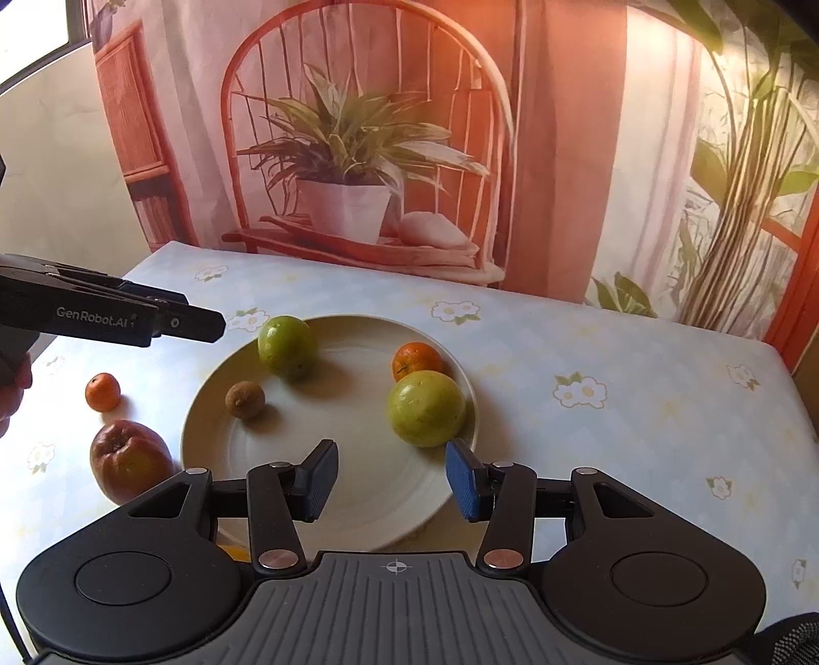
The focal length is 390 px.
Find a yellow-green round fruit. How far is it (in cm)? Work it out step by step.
Location: (425, 405)
Endpoints: (387, 408), (465, 408)
Span in the image = 465 − 387 = 78 px
Physical span ≈ 4.6 cm
Depth = focal length × physical span / span in the image = 390 × 4.6 / 78 = 23.0 cm
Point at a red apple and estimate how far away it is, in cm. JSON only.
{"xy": [132, 458], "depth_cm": 18.8}
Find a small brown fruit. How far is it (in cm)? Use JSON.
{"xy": [245, 398], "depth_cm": 25.1}
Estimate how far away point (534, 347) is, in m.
0.309
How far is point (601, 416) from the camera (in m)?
0.249
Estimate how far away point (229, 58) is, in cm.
35.9
